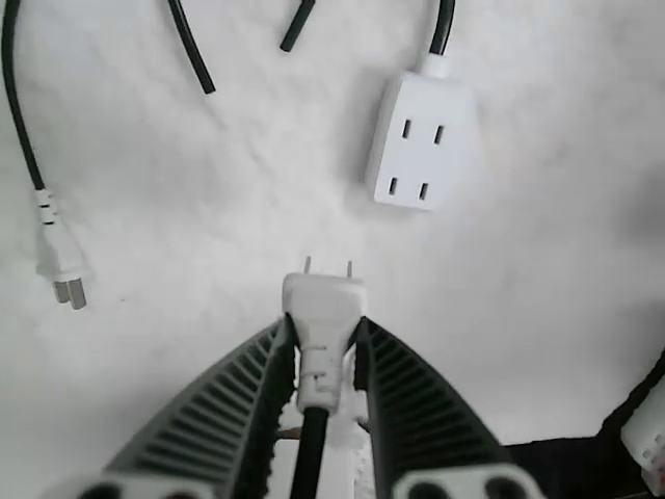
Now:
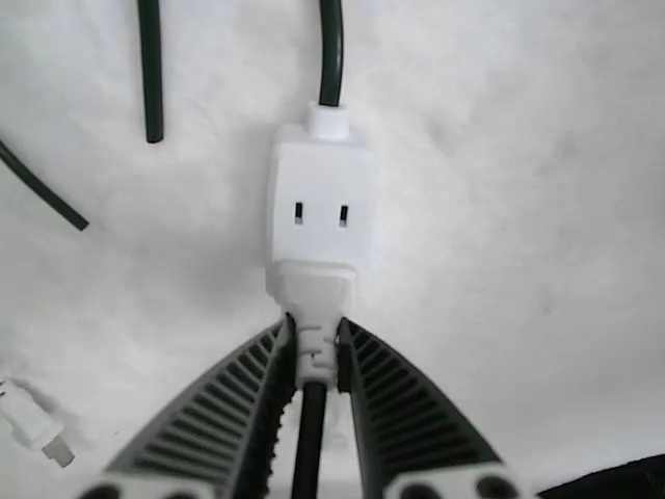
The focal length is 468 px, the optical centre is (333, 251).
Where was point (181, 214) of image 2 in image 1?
[281, 115]
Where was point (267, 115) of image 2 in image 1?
[373, 61]
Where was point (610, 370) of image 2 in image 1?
[538, 349]
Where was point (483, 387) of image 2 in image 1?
[443, 339]
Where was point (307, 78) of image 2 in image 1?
[409, 45]
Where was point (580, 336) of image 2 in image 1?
[524, 310]
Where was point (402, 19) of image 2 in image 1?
[481, 27]
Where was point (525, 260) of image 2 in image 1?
[504, 231]
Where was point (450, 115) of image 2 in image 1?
[489, 103]
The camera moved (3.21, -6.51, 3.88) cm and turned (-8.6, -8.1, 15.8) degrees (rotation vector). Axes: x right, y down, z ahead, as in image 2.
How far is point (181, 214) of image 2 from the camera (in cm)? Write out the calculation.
In image 1: (281, 115)
Lens distortion: small
With the camera's turn undone = (281, 115) rotated by (8.6, 8.1, -15.8) degrees = (299, 49)
Shift in y = 49 − 214 = -165 px
Pixels from centre = 49 − 251 = -202 px
Depth = (focal length × move down − pixels from centre × move ahead) / shift = (468 × (-6.51) − (-202) × 3.88) / (-165) = (-3046.68 − (-783.76)) / (-165) = -2262.92 / (-165) = 13.7 cm
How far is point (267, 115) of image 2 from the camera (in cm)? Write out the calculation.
In image 1: (373, 61)
Lens distortion: small
With the camera's turn undone = (373, 61) rotated by (8.6, 8.1, -15.8) degrees = (377, -44)
Shift in y = -44 − 115 = -159 px
Pixels from centre = -44 − 251 = -295 px
Depth = (focal length × move down − pixels from centre × move ahead) / shift = (468 × (-6.51) − (-295) × 3.88) / (-159) = (-3046.68 − (-1144.6)) / (-159) = -1902.08 / (-159) = 12.0 cm
